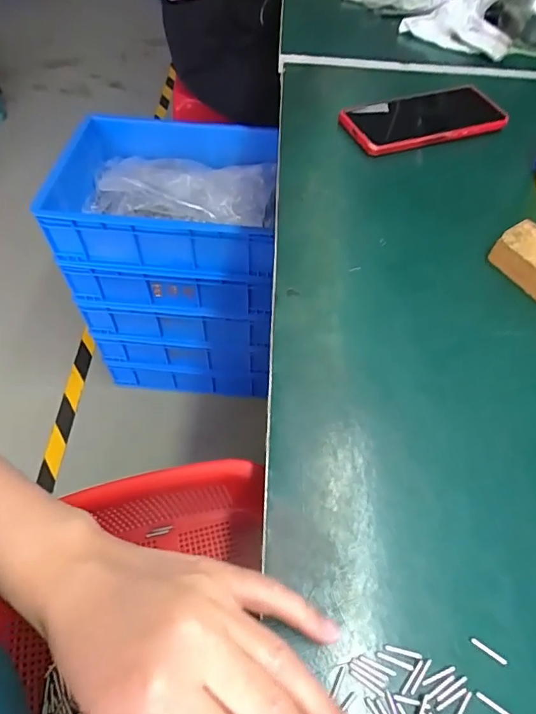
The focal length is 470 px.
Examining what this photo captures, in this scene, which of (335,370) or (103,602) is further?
(335,370)

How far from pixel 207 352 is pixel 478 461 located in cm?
74.4

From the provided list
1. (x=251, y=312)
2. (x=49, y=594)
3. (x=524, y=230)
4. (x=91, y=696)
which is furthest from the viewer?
(x=251, y=312)

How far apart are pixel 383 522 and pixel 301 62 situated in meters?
0.517

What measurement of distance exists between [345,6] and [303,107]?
310 mm

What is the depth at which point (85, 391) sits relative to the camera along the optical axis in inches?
44.09

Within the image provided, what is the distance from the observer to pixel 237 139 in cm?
85.8

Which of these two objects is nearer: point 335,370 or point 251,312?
point 335,370

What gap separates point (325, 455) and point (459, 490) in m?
0.082

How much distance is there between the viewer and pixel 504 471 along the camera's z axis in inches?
11.37

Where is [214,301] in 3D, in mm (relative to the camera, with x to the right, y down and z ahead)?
(-98, -101, 861)

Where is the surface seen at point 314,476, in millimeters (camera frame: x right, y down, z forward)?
(28, 71, 277)

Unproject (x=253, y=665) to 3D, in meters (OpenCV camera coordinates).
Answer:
(-0.006, 0.126, 0.191)

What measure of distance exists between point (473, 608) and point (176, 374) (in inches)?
34.58

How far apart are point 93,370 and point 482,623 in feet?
3.467

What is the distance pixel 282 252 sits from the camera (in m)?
0.374

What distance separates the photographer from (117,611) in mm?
198

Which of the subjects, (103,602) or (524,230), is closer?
(103,602)

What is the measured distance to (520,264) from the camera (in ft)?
1.168

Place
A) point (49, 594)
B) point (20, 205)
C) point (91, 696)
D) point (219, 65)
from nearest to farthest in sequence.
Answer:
point (91, 696) → point (49, 594) → point (219, 65) → point (20, 205)

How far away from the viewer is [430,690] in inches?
8.61

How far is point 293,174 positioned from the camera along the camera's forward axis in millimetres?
447

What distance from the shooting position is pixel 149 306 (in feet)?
2.909
